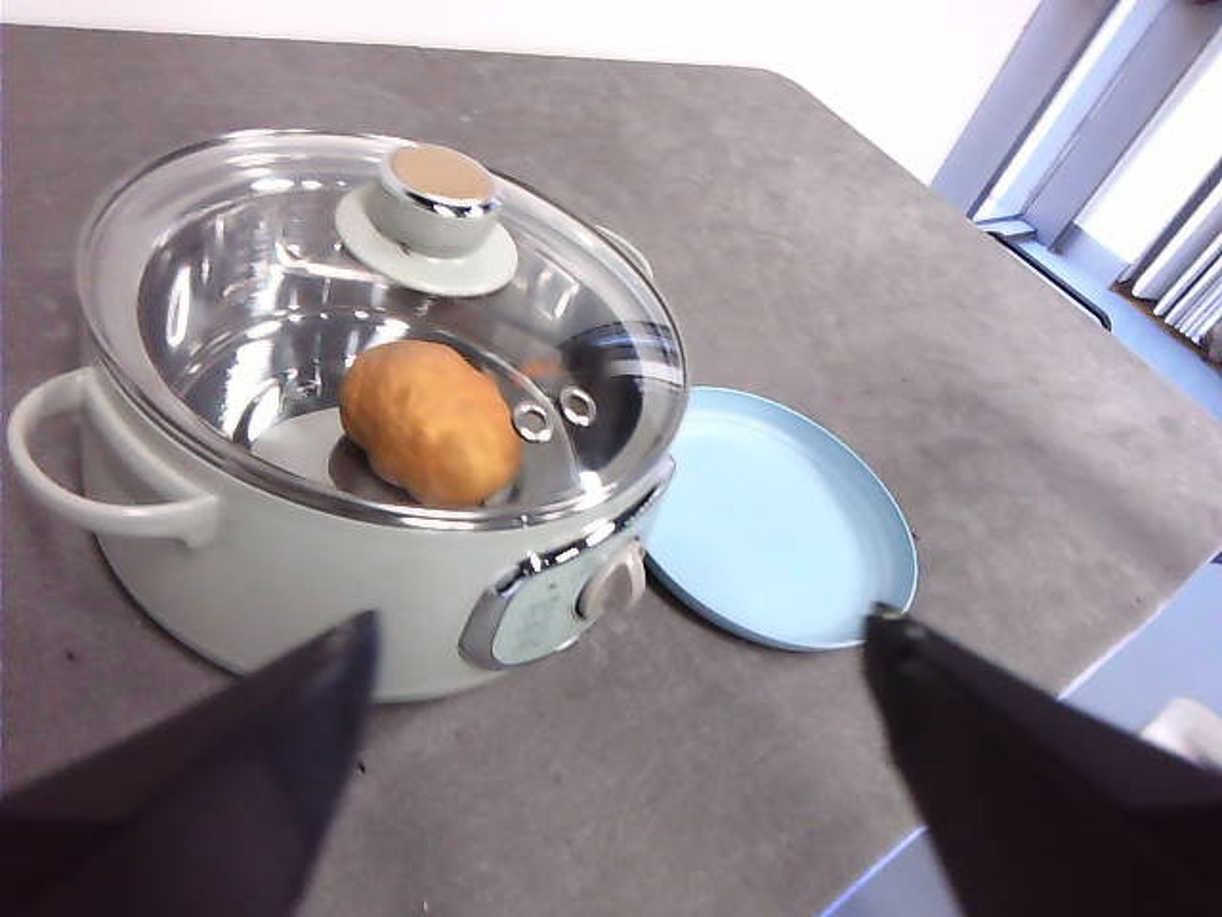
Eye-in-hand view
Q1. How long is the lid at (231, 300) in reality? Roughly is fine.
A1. 23 cm

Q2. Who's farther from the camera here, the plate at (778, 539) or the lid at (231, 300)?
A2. the plate

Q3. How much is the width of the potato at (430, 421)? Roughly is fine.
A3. 6 cm

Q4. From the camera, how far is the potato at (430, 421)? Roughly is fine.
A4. 36 cm

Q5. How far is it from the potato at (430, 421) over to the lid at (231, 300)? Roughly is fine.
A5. 11 cm

